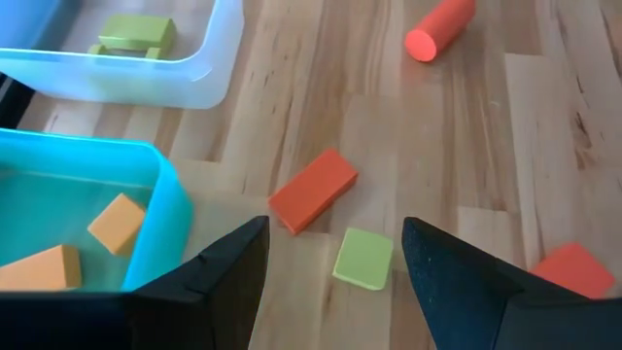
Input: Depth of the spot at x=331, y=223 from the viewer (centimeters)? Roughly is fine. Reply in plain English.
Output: 23 centimetres.
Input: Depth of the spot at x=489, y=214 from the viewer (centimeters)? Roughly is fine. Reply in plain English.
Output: 22 centimetres.
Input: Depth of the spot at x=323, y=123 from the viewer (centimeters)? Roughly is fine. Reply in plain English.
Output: 26 centimetres.
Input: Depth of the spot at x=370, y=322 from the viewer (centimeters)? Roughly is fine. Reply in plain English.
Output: 20 centimetres.
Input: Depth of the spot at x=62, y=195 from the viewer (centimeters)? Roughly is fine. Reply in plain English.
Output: 24 centimetres.
